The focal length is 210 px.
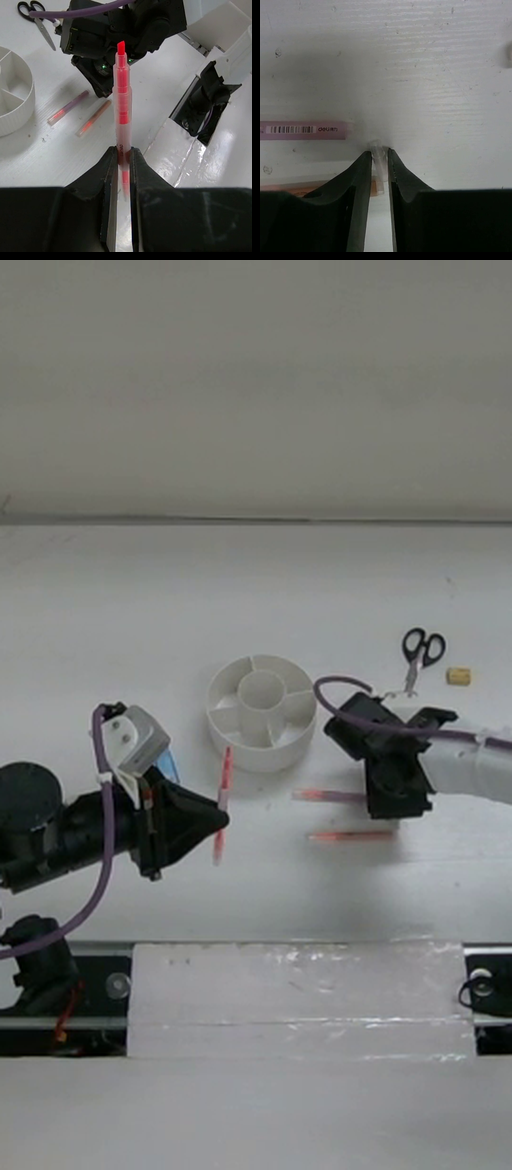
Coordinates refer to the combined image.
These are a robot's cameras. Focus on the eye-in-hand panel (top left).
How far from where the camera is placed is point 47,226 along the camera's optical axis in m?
0.03

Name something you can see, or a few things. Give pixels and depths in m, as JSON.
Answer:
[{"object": "red pen", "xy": [122, 99], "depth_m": 0.108}, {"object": "organizer", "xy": [1, 118], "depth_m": 0.315}]

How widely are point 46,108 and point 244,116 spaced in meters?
0.57

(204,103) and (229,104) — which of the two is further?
(229,104)

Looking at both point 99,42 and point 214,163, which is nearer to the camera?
point 99,42

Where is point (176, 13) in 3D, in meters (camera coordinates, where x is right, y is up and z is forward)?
(0.061, 0.136, 0.246)

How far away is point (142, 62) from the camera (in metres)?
0.58

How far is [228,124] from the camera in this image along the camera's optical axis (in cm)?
58.5

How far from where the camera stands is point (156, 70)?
1.923 feet

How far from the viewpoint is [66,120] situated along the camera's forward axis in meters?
0.44

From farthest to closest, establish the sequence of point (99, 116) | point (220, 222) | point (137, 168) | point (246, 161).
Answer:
point (246, 161), point (99, 116), point (137, 168), point (220, 222)

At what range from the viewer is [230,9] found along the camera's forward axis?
620 millimetres

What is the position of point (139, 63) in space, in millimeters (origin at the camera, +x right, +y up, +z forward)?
(39, 176, 579)

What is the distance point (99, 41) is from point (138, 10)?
0.06 metres

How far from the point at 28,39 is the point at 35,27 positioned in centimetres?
4.2

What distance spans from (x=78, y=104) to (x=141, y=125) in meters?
0.15

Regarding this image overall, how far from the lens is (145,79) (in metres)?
0.56

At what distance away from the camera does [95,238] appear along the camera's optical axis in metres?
0.06
